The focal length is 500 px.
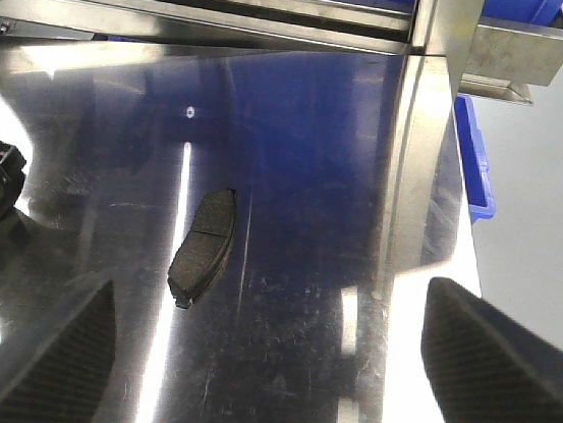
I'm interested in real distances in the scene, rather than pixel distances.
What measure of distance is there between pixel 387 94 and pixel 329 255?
21.9cm

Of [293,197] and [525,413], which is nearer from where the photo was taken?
[525,413]

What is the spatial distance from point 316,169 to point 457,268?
0.502 ft

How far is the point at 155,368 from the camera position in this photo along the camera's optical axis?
1.176 feet

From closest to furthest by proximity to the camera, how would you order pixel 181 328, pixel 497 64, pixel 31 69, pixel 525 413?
pixel 525 413, pixel 181 328, pixel 31 69, pixel 497 64

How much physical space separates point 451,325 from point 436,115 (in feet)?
1.47

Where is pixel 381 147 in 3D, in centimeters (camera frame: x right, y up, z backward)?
(9.8, 6.3, -49.4)

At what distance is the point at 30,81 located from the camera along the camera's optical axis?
22.20 inches

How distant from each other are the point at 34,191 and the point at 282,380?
28.6cm

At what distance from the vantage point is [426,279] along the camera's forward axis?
0.40 meters

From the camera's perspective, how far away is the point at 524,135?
5.158ft

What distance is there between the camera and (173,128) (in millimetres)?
514

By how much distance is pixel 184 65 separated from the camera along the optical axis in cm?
58.0

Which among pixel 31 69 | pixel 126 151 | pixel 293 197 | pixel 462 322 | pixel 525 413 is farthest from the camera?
pixel 31 69

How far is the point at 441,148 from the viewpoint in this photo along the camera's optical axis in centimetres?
49.0

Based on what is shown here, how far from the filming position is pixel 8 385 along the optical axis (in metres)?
0.07

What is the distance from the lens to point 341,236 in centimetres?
42.8

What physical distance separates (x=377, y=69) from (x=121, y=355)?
15.84 inches

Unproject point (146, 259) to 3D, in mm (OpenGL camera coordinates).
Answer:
(-111, -39, -415)

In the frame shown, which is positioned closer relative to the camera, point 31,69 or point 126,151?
point 126,151

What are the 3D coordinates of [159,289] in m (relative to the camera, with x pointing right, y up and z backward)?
(-0.095, -0.061, -0.397)

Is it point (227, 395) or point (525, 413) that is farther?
point (227, 395)

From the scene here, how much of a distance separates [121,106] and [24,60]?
0.15m
